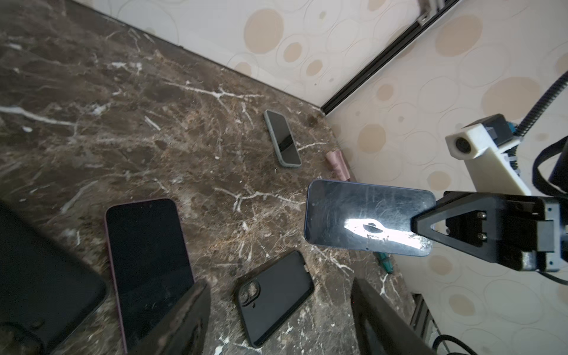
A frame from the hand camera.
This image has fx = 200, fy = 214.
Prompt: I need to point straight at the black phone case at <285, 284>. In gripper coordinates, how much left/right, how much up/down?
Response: right 0.9 cm / down 20.3 cm

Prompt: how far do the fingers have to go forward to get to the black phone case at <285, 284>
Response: 15.6 cm

